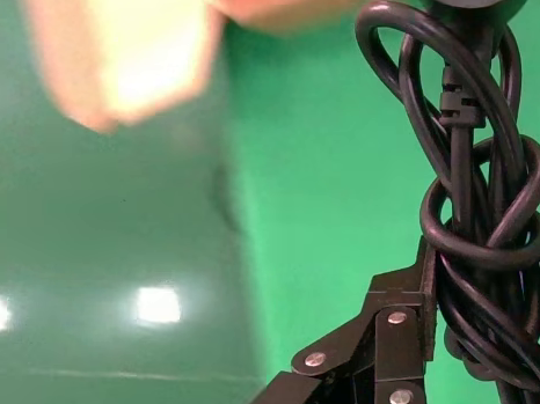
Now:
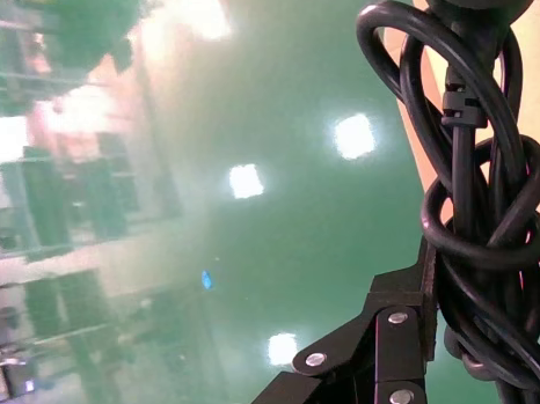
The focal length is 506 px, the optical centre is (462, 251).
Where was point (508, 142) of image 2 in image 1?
moved
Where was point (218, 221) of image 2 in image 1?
out of view
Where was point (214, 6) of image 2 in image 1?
out of view
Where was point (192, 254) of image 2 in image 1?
out of view
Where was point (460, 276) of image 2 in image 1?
moved
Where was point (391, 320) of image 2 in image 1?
on the gripper
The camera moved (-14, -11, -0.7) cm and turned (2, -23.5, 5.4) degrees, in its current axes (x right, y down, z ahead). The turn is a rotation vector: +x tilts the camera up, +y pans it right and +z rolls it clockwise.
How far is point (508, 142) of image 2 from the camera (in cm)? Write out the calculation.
Same point in image 1: it moved, so can't triangulate
Depth by eye ≈ 14.4 cm
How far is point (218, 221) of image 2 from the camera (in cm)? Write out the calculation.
Same point in image 1: out of view, so can't triangulate
Depth by eye ≈ 80.3 cm
